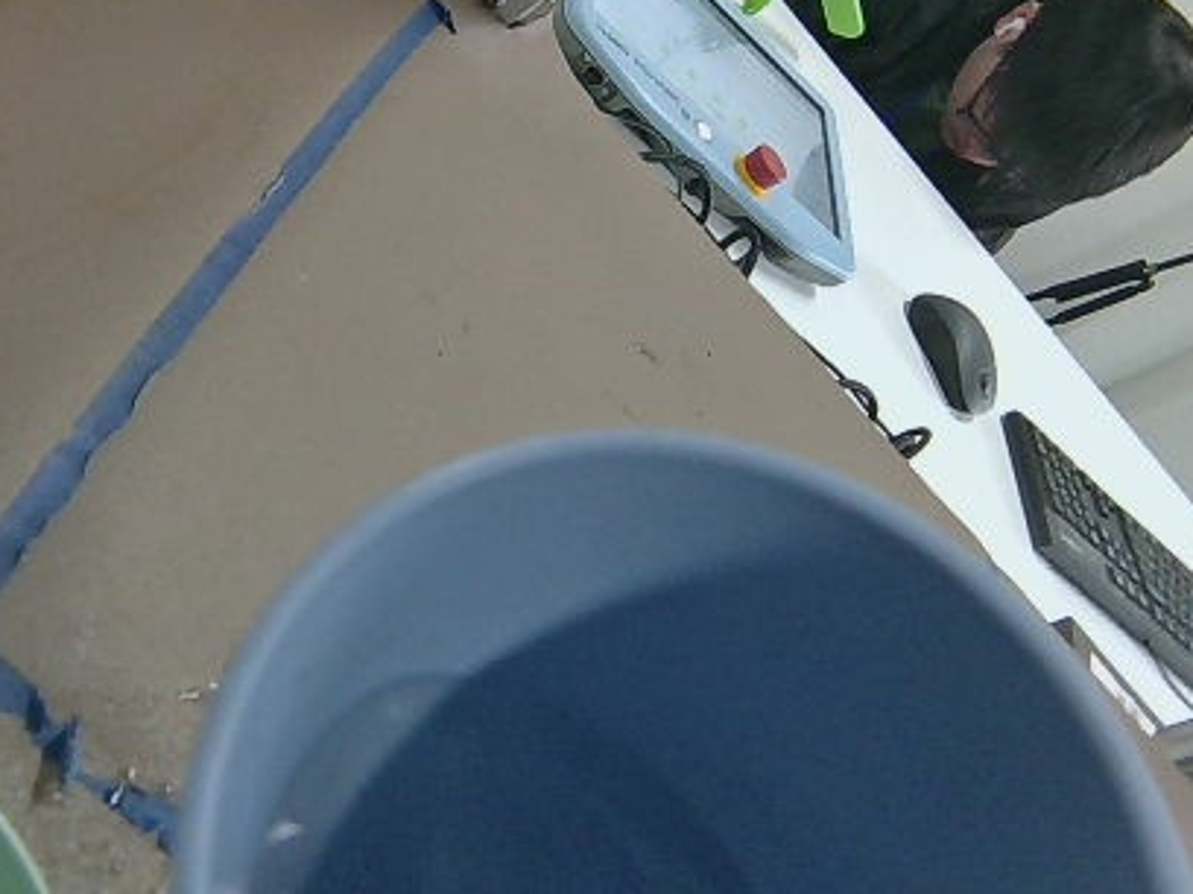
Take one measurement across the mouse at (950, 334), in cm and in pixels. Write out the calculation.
Real size ≈ 9.5 cm
Opposite edges: (932, 295), (984, 406)
Apparent size = √((984 - 932)² + (406 - 295)²) = 123 px
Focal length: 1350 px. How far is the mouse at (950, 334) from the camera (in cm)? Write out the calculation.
Distance from the camera = focal length · real size / apparent size = 1350 · 9.5 / 123 = 104.3 cm
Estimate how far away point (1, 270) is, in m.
0.328
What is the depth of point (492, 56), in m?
0.562
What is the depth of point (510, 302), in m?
0.485
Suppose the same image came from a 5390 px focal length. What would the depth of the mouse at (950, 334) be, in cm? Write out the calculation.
Distance from the camera = focal length · real size / apparent size = 5390 · 9.5 / 123 = 416.3 cm
